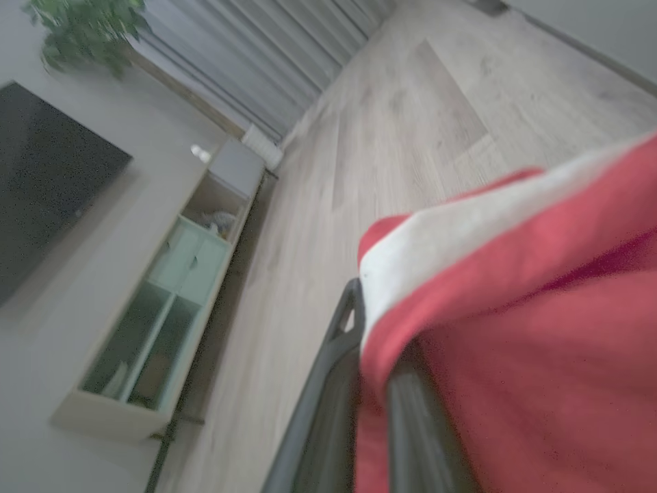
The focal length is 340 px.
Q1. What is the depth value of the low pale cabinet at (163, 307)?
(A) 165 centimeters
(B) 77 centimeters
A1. A

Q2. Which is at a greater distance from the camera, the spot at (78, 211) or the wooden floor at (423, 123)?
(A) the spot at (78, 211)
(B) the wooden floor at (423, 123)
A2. A

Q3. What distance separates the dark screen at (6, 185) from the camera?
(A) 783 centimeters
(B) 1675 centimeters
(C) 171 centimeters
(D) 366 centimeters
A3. C

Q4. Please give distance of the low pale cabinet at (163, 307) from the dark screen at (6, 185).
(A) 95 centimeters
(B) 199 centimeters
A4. A

